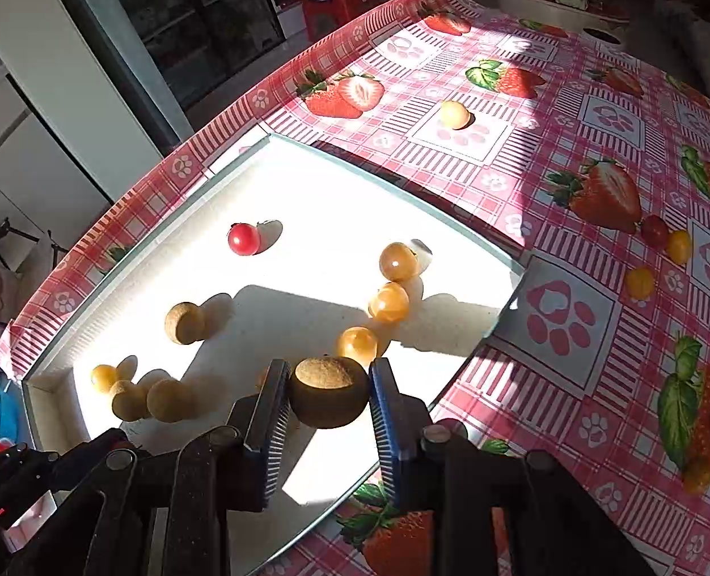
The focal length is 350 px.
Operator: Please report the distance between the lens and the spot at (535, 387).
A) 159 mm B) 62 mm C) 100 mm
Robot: A) 159 mm
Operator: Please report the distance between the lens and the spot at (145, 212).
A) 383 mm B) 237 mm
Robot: B) 237 mm
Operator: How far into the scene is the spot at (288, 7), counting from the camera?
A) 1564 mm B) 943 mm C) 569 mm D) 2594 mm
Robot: A) 1564 mm
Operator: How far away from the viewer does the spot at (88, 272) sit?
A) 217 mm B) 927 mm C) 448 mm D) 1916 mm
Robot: A) 217 mm
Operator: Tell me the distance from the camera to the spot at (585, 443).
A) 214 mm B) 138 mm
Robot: B) 138 mm
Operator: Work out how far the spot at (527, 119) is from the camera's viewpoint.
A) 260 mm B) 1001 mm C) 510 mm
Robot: A) 260 mm
